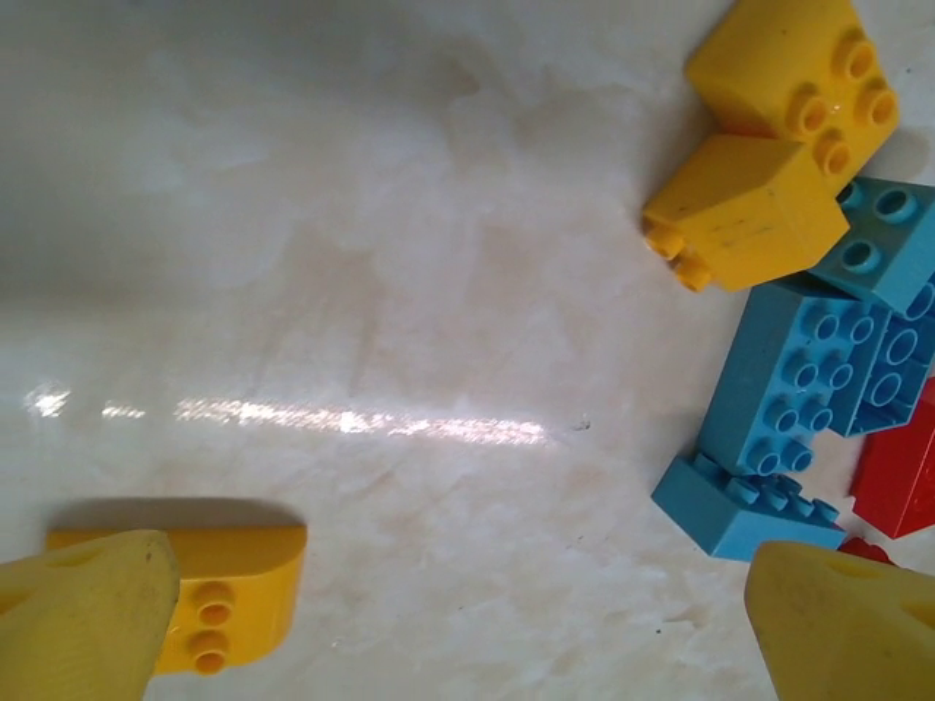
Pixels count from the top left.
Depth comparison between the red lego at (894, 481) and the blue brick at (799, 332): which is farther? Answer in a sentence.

As for the red lego at (894, 481) and the blue brick at (799, 332), the farther away is the red lego.

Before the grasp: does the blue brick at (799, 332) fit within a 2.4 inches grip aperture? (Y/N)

Y

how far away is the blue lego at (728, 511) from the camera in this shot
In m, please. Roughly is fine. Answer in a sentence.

From where the picture was taken, the blue lego at (728, 511) is about 0.18 meters away.

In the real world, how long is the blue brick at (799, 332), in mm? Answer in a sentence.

The true length of the blue brick at (799, 332), not its pixel size, is 65 millimeters.

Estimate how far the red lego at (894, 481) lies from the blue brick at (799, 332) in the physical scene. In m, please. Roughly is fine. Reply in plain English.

Straight-line distance, the blue brick at (799, 332) to the red lego at (894, 481): 0.11 meters.

